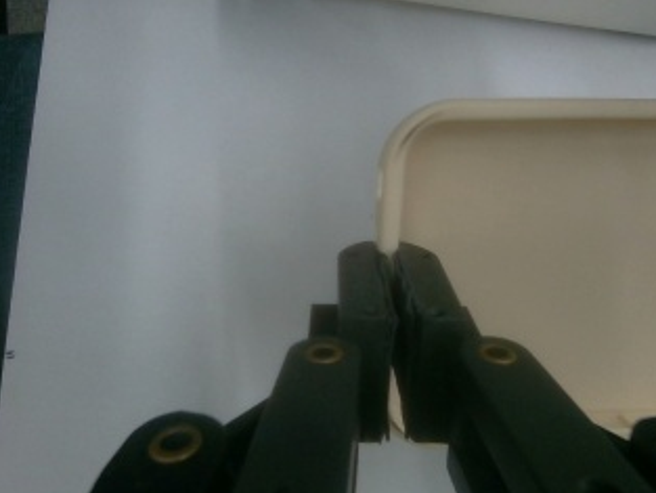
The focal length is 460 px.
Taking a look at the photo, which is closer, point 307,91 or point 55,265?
point 55,265

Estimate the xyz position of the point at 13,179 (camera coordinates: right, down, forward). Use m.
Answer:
(-0.157, -0.034, 0.231)

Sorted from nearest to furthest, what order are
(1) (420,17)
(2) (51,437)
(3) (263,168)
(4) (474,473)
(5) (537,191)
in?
(4) (474,473) < (5) (537,191) < (2) (51,437) < (3) (263,168) < (1) (420,17)

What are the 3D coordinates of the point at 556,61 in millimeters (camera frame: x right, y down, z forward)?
(136, -110, 265)

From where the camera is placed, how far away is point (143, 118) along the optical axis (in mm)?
204

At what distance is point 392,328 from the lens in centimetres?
7.7

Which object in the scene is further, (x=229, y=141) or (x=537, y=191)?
(x=229, y=141)

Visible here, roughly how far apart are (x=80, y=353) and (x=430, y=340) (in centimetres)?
14.6

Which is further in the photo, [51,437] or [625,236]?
[51,437]

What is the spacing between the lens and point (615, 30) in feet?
0.92

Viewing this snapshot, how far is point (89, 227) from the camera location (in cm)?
18.5

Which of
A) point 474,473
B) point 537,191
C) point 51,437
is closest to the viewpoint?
point 474,473

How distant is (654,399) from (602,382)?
1.8 cm

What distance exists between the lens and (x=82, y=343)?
0.17m

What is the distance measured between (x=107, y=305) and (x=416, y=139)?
133 millimetres

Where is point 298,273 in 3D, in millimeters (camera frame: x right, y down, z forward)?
(-12, 12, 194)

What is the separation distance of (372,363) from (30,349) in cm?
14.8

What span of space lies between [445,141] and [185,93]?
0.14 meters

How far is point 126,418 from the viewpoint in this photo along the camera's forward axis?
166 millimetres

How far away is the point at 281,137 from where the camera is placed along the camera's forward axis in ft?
0.70

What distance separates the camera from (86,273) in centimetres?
17.9

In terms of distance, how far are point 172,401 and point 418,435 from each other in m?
0.12

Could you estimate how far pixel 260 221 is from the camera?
0.653ft
